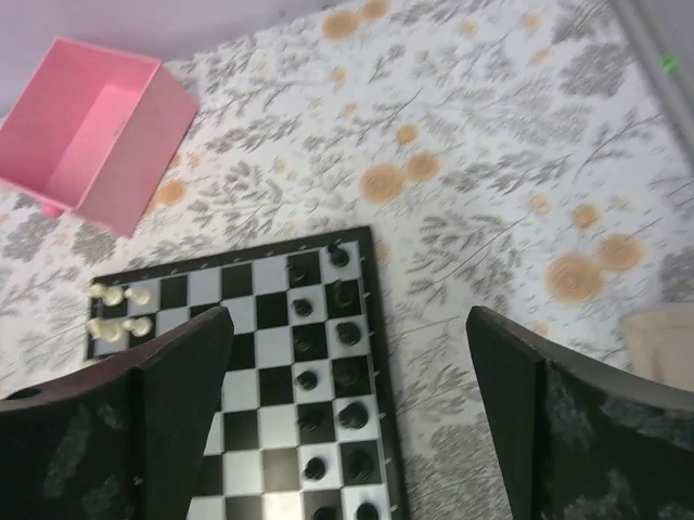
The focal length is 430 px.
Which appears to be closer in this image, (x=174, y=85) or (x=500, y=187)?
(x=500, y=187)

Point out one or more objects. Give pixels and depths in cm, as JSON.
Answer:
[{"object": "board", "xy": [248, 358], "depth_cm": 35.8}]

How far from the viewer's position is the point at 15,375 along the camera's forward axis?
0.425 m

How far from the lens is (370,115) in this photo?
42.0 centimetres

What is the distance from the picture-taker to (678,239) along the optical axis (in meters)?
0.327

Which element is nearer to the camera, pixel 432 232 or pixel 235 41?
pixel 432 232

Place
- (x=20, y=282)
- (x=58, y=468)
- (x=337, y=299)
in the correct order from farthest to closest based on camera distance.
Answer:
(x=20, y=282) → (x=337, y=299) → (x=58, y=468)

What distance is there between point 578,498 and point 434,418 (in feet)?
0.857

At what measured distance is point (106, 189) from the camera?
0.395 m

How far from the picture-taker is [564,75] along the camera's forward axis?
0.388 meters

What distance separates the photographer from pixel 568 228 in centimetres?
34.7

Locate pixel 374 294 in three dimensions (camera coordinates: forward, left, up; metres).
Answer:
(0.350, -0.019, -0.024)

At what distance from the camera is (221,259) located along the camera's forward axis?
1.287 feet

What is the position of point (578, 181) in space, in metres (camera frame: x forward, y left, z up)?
(0.357, -0.192, 0.070)

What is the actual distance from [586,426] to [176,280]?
0.380 m

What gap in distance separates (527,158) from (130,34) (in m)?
0.451

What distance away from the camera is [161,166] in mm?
448
